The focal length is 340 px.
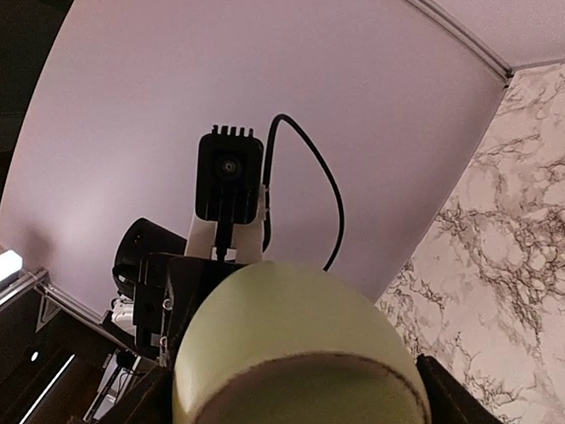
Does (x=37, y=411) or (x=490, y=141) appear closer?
(x=490, y=141)

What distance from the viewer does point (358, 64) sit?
628 mm

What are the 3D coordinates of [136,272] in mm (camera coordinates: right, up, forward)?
(-121, -50, 263)

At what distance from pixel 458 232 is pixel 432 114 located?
26.9 cm

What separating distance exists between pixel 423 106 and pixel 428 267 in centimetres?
33.4

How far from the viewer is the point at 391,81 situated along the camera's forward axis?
0.636 m

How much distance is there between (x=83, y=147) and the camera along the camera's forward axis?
2.129 ft

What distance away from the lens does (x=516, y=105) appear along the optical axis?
511mm

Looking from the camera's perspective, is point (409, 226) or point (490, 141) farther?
point (409, 226)

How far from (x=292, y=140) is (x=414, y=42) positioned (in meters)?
0.337

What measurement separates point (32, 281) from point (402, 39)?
1.017 meters

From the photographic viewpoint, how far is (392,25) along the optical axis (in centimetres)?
60.8

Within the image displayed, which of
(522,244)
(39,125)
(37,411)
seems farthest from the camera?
(37,411)

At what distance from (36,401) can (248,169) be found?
4470 millimetres

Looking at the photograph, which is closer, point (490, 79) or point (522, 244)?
point (522, 244)

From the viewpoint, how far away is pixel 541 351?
26.7 centimetres

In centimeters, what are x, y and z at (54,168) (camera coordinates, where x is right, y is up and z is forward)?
(-52.2, 10.1, 65.7)

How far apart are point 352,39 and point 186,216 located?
49.6cm

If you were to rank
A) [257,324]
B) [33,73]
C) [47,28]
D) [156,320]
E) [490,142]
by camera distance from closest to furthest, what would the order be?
[257,324], [156,320], [490,142], [47,28], [33,73]

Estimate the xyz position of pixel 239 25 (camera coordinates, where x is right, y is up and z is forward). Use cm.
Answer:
(-8.6, 37.0, 60.3)

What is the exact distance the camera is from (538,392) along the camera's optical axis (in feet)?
0.792

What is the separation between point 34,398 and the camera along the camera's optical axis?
2.819 m

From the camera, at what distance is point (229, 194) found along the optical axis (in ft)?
0.631
